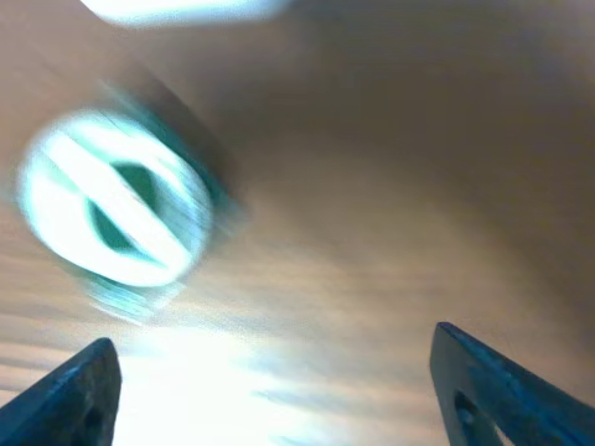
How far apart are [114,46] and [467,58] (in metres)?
0.159

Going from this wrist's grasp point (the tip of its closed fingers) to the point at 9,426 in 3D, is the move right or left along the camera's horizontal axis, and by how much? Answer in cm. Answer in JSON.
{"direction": "left", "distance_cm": 3.5}

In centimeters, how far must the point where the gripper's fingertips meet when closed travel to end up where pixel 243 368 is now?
9.0

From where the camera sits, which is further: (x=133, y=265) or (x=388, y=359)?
(x=388, y=359)

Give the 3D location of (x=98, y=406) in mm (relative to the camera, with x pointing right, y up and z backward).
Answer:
(-42, -39, -82)

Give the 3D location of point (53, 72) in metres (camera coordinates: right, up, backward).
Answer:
(-0.106, 0.065, -0.165)

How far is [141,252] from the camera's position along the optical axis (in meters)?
0.158

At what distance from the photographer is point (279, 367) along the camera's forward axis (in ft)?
0.589

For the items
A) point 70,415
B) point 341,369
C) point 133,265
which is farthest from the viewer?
point 341,369

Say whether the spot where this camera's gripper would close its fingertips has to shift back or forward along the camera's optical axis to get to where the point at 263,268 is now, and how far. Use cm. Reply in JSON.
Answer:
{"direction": "forward", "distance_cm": 8.4}

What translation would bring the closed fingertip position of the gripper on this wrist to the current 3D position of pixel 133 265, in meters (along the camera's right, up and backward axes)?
(-0.059, 0.017, -0.064)

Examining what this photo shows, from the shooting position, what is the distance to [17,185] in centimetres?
16.3

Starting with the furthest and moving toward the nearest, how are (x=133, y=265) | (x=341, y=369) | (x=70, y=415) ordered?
1. (x=341, y=369)
2. (x=133, y=265)
3. (x=70, y=415)

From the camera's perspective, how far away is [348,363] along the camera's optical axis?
0.604 feet

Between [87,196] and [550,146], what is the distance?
206 millimetres

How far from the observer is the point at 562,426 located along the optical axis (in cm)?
5.9

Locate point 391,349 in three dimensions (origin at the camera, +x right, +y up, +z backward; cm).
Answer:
(4.2, -5.8, -18.7)

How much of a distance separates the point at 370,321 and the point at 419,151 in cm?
8.0

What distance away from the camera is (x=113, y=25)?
0.551 feet

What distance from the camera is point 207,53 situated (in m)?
0.174

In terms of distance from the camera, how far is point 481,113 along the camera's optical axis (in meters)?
0.192

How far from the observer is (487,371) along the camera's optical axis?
0.075 metres

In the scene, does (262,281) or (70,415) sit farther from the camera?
(262,281)

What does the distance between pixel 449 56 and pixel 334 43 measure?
54mm

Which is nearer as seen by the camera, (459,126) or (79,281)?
(79,281)

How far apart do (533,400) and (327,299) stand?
12.0 centimetres

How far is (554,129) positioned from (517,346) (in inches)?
4.05
